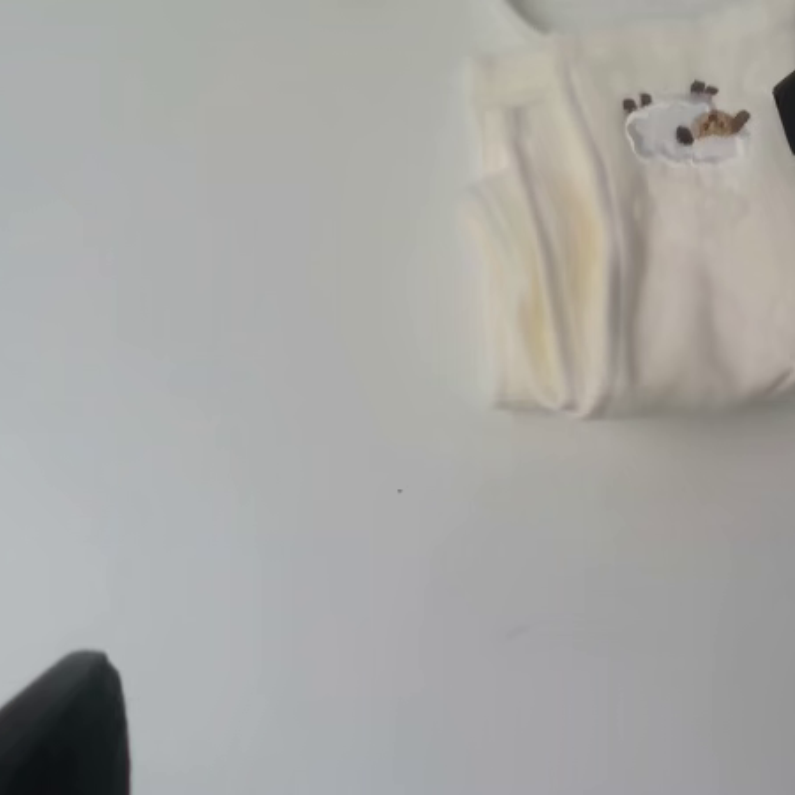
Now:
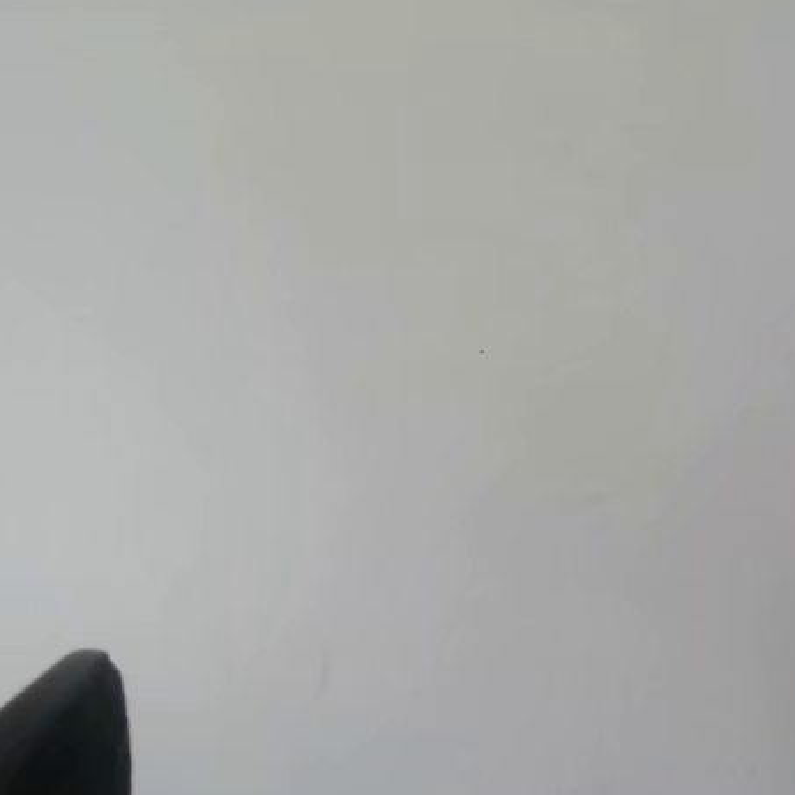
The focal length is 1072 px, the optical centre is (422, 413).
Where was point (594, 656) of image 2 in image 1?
[520, 787]
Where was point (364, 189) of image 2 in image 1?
[275, 329]
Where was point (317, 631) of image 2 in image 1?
[239, 778]
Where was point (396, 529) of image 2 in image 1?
[317, 666]
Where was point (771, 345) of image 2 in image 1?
[673, 467]
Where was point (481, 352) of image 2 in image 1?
[395, 484]
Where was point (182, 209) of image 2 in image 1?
[94, 354]
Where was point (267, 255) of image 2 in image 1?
[180, 396]
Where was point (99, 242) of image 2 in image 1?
[11, 390]
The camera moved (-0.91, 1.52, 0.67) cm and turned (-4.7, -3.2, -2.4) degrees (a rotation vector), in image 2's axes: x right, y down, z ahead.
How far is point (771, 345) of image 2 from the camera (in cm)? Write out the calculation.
In image 1: (673, 467)
Lens distortion: small
Corrected for the turn = (673, 467) rotated by (4.7, 3.2, 2.4) degrees = (736, 391)
Disparity in y = 391 - 345 = 46 px
Pixels from centre = 391 - 413 = -22 px
Depth = (focal length * move down - pixels from centre * move ahead) / disparity = (1072 * 1.52 - (-22) * 0.67) / 46 = (1629.44 - (-14.74)) / 46 = 1644.18 / 46 = 35.7 cm
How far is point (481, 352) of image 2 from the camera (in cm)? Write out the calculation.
In image 1: (395, 484)
Lens distortion: small
Corrected for the turn = (395, 484) rotated by (4.7, 3.2, 2.4) degrees = (454, 396)
Disparity in y = 396 - 352 = 44 px
Pixels from centre = 396 - 413 = -17 px
Depth = (focal length * move down - pixels from centre * move ahead) / disparity = (1072 * 1.52 - (-17) * 0.67) / 44 = (1629.44 - (-11.39)) / 44 = 1640.83 / 44 = 37.3 cm
